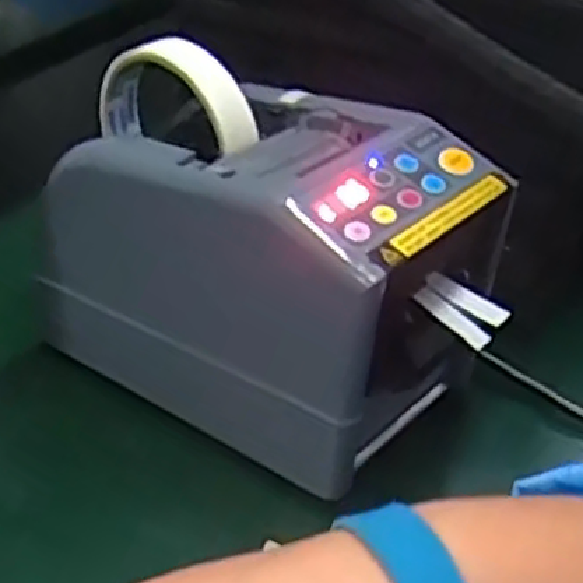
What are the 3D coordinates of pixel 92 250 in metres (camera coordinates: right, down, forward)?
(-0.091, -0.018, 0.444)

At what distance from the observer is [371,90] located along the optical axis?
0.533 meters

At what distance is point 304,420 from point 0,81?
93.7 centimetres

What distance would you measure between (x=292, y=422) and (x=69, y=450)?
115 mm

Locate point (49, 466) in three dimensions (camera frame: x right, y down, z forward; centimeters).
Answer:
(-11.0, 7.9, 43.5)

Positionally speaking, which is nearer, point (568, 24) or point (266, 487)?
point (266, 487)

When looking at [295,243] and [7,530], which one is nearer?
[295,243]

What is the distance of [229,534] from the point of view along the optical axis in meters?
0.396

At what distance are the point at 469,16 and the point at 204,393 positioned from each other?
0.228 m

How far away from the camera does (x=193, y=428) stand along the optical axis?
1.448 ft

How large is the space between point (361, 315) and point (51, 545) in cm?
16.3

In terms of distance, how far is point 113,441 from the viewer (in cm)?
44.6

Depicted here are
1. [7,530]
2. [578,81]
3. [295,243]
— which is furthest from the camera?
[578,81]

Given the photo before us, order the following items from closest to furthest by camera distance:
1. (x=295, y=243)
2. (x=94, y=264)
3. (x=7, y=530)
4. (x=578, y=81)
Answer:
(x=295, y=243) → (x=7, y=530) → (x=94, y=264) → (x=578, y=81)

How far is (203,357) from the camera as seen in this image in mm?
418

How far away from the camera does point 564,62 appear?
19.16 inches

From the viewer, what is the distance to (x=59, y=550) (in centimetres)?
39.4

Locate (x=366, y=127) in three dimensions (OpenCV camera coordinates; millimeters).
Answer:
(32, -70, 427)

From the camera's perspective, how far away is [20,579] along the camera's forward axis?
1.244 feet

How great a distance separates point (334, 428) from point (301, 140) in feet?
0.431

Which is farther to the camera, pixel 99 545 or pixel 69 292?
pixel 69 292

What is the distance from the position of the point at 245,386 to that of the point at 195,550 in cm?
7.0

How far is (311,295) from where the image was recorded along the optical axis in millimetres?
367
